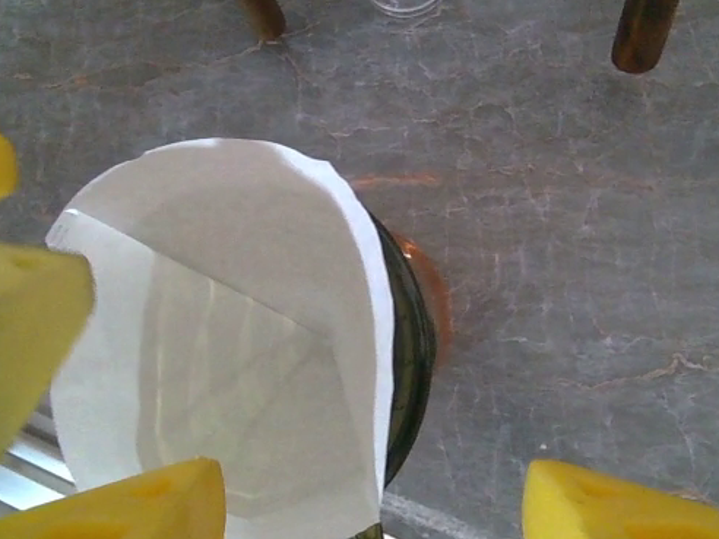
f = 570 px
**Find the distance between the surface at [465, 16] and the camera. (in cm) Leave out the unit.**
31.6

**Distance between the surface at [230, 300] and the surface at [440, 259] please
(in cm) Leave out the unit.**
15.0

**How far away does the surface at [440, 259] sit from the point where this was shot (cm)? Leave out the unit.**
31.1

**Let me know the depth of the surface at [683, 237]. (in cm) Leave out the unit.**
28.5

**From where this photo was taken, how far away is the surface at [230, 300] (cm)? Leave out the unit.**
19.0

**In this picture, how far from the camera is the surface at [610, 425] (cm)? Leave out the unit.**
28.7

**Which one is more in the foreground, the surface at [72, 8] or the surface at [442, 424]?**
surface at [442, 424]

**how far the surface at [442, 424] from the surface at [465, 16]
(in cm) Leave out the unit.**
22.4

